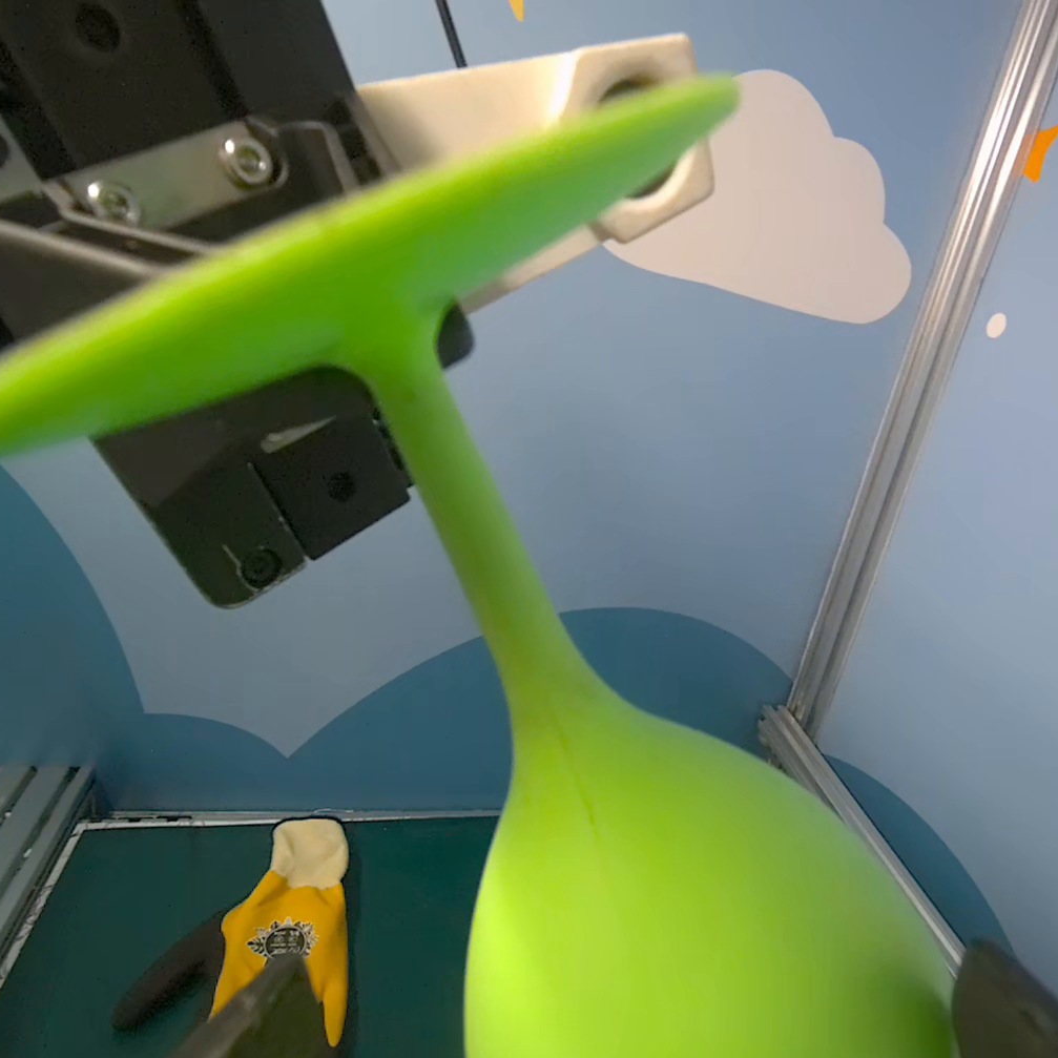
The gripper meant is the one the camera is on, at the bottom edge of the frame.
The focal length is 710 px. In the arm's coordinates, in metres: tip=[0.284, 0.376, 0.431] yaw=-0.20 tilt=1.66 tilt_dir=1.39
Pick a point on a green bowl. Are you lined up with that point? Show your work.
Green bowl: at (697, 982)
Spot straight below the gripper: (613, 981)
Gap right in the image ≈ 0.007 m
Gap up in the image ≈ -0.009 m
Image right, in the arm's axes = (cos(yaw), sin(yaw)) = (cos(-0.20), sin(-0.20)) = (0.980, -0.199)
Image up, in the arm's axes = (-sin(yaw), cos(yaw)) = (0.199, 0.980)
Move = gap right × image right + gap up × image up = 0.007 × (0.980, -0.199) + (-0.009) × (0.199, 0.980) = (0.005, -0.010) m
Goal = tip + move = (0.284, 0.376) + (0.005, -0.010) = (0.289, 0.366) m
Distance to move = √(0.005² + (-0.010)²) = 0.011 m
Lined up (within 0.02 m)? 0.011 < 0.02, so yes
